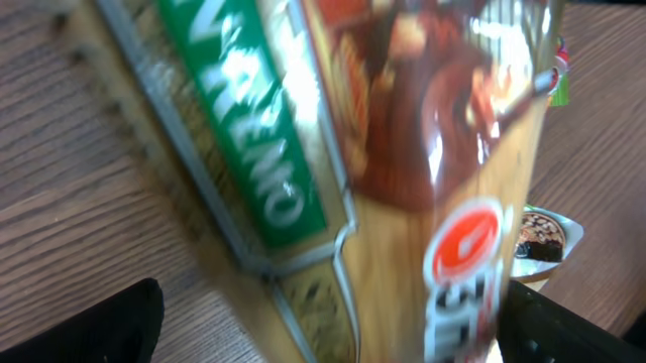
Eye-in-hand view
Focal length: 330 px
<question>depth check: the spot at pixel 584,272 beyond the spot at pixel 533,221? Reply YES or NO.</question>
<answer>YES</answer>
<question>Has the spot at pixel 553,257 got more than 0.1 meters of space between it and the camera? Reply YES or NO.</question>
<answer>YES</answer>
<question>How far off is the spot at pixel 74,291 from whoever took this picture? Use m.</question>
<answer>0.172</answer>
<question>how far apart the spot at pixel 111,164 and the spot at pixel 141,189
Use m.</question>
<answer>0.020</answer>
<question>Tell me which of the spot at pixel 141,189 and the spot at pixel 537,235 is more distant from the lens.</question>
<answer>spot at pixel 537,235</answer>
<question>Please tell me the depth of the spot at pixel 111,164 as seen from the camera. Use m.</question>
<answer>0.178</answer>
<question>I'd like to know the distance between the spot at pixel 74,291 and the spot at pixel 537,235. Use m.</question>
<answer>0.281</answer>
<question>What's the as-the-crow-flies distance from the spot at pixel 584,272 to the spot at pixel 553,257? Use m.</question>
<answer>0.152</answer>
